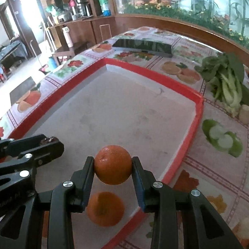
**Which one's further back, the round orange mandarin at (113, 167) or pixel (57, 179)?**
pixel (57, 179)

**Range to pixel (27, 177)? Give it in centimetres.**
5.8 cm

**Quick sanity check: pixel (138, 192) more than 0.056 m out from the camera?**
yes

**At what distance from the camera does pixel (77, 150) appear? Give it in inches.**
6.0 in

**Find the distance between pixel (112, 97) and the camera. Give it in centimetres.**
20.0 cm

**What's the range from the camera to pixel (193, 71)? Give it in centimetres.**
24.1 cm

